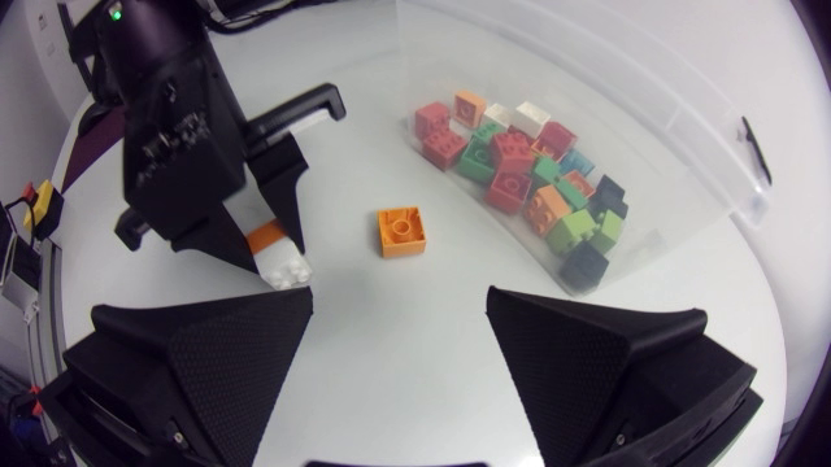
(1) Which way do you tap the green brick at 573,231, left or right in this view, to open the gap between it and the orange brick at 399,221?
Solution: right
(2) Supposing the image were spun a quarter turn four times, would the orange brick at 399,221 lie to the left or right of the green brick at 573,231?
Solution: left
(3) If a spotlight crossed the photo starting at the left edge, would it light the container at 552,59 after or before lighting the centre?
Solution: after
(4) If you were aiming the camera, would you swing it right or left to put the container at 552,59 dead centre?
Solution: right
